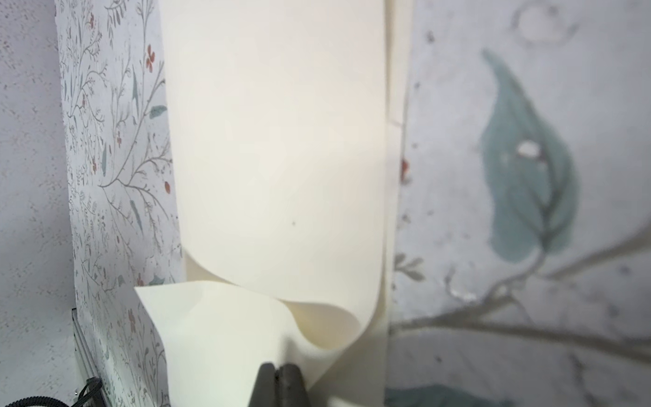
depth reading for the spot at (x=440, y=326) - 0.065 m.
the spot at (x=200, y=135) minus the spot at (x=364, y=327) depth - 0.046 m.
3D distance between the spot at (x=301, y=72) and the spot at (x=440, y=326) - 0.064 m.
